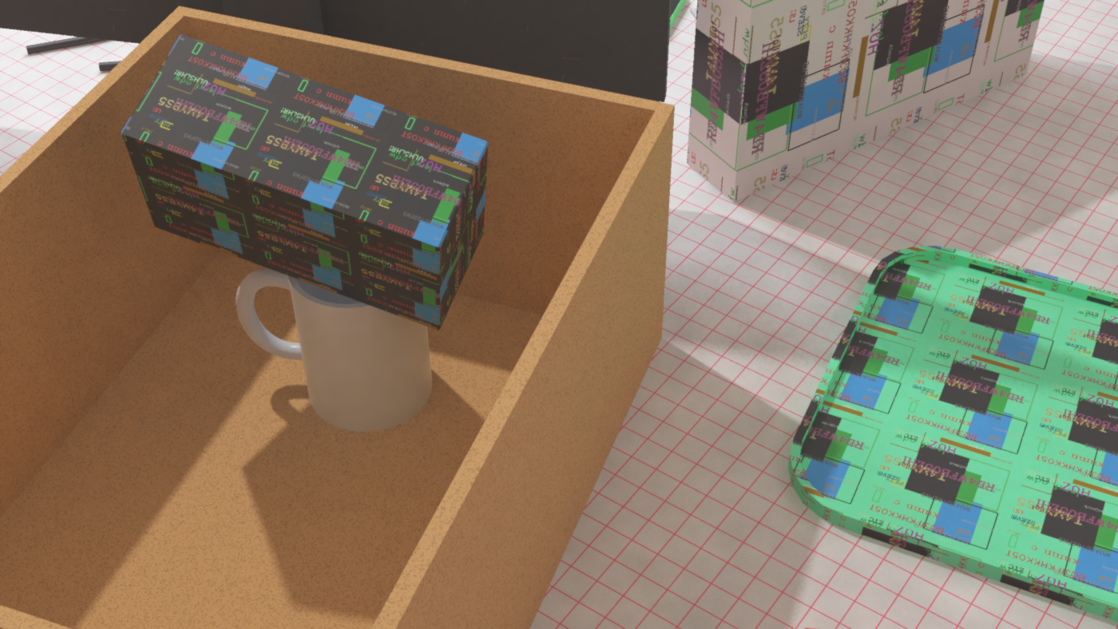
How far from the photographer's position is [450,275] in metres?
0.740

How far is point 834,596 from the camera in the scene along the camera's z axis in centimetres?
75.0

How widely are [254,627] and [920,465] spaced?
36.7 cm

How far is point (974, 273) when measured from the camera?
928mm

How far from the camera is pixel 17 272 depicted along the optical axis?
752mm

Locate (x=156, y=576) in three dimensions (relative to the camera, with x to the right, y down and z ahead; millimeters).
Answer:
(-208, 135, 758)

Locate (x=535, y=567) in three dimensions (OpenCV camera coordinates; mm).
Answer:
(-12, 124, 718)

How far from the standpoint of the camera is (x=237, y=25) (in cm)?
83.6

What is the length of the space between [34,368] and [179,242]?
0.142m

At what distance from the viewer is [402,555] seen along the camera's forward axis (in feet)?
2.517

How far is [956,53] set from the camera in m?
1.031

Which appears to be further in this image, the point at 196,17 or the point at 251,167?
the point at 196,17

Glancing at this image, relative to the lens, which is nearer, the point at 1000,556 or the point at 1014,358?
the point at 1000,556

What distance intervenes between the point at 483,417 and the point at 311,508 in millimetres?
112

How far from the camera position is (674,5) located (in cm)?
115.7

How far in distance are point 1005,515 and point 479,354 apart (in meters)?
0.312

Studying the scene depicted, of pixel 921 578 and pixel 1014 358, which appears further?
pixel 1014 358
